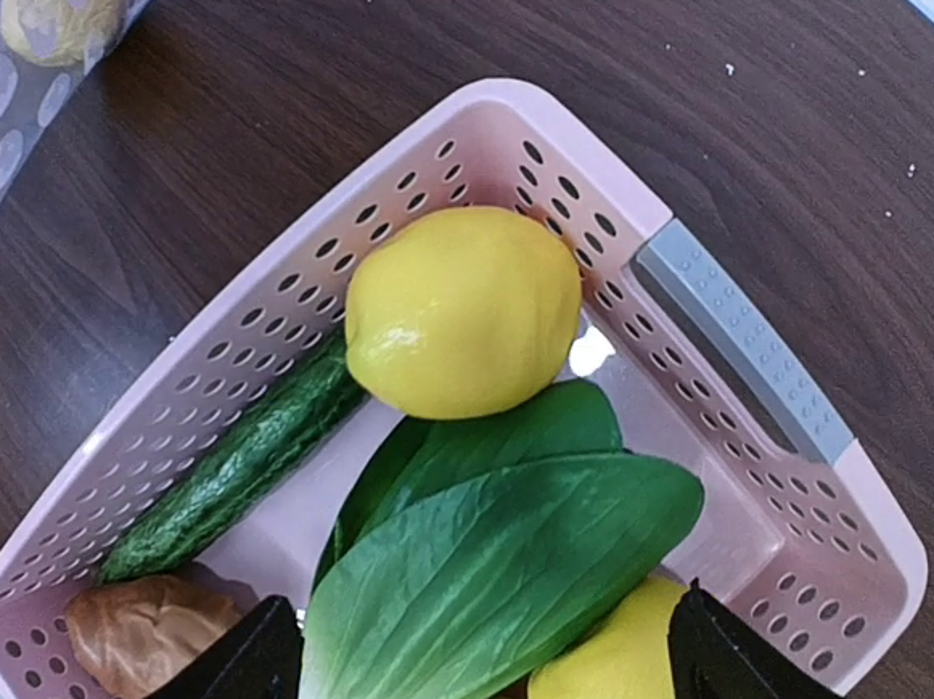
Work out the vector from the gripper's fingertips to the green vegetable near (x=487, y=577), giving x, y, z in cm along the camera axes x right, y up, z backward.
[0.2, -1.2, -4.9]
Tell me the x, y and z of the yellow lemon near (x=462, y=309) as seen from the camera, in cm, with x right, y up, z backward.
[-0.4, 0.7, -14.5]
